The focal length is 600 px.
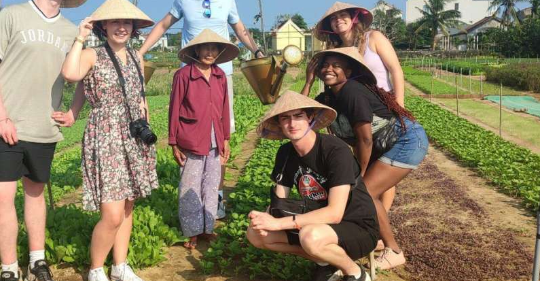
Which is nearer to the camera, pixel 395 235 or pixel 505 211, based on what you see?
pixel 395 235

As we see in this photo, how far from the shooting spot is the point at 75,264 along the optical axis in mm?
4095

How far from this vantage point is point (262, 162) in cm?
715

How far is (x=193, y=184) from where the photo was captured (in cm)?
452

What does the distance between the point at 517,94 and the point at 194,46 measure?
19650mm

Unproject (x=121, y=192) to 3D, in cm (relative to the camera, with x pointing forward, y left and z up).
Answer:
(358, 89, -31)

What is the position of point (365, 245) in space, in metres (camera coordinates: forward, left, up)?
(3.59, -0.55, -0.61)

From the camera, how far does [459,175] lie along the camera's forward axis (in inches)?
296

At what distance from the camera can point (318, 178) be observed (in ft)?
11.7

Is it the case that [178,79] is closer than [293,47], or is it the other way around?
[178,79]

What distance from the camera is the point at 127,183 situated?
3.61 meters

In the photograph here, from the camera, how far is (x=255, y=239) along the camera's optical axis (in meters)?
3.60

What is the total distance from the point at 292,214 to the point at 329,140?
484 mm

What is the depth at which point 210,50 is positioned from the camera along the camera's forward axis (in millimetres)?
4349

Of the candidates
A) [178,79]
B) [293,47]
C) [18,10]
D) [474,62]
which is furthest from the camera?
[474,62]

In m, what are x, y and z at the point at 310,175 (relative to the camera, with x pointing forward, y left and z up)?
(3.60, -0.24, -0.21)

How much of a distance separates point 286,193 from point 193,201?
40.8 inches

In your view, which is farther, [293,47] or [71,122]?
[293,47]

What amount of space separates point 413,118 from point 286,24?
45273 mm

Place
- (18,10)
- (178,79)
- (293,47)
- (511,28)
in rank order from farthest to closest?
1. (511,28)
2. (293,47)
3. (178,79)
4. (18,10)

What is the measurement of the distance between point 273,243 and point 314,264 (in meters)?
0.47

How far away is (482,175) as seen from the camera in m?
7.37

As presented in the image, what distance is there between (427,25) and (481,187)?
207ft
